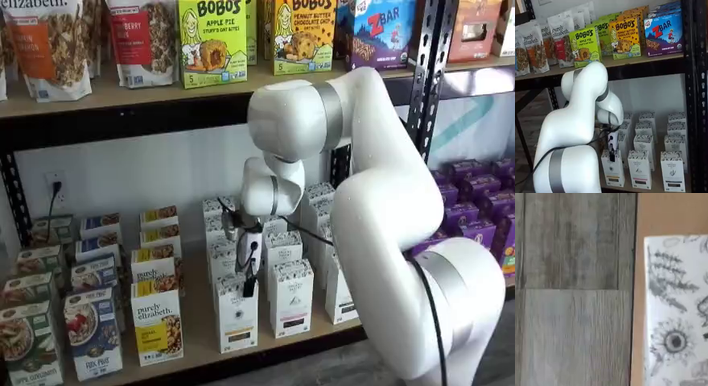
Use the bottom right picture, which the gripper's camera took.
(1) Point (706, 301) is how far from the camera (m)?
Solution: 0.143 metres.
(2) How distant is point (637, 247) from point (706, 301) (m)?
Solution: 0.199 metres.
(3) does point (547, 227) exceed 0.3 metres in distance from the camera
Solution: Yes.
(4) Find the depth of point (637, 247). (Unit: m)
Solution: 0.339 metres.
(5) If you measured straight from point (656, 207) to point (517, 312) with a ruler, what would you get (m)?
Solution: 0.159 metres.
